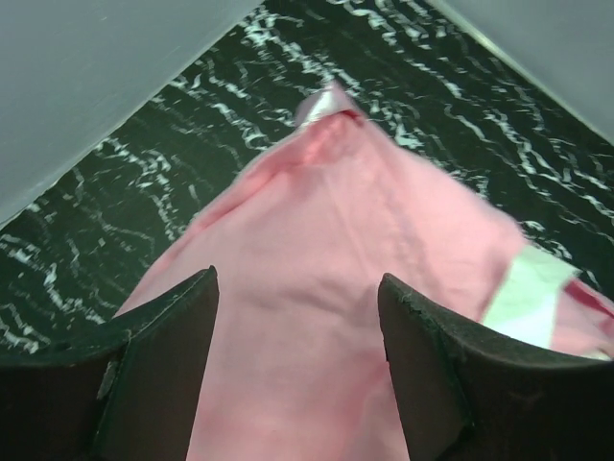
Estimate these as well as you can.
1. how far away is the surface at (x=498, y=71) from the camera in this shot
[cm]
About 59.0 centimeters.
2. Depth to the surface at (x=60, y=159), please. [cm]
About 42.8 centimeters.
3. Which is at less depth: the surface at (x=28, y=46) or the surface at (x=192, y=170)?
The surface at (x=28, y=46).
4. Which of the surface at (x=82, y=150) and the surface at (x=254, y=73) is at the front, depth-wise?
The surface at (x=82, y=150).
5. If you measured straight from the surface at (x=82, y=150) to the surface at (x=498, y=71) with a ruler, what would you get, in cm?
About 61.2 centimeters.
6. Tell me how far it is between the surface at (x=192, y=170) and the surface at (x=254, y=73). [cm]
About 16.5 centimeters.
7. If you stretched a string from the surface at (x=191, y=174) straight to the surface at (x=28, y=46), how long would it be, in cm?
About 19.5 centimeters.
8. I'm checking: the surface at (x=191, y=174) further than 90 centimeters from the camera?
No.
